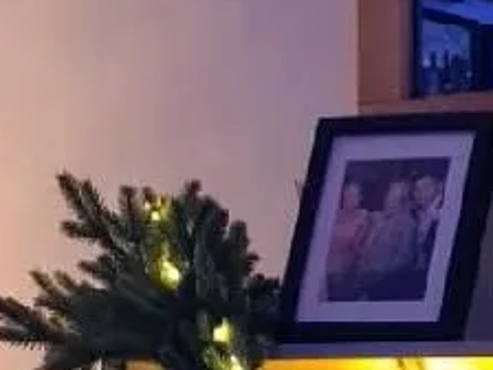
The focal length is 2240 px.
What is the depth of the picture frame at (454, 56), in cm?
266.6
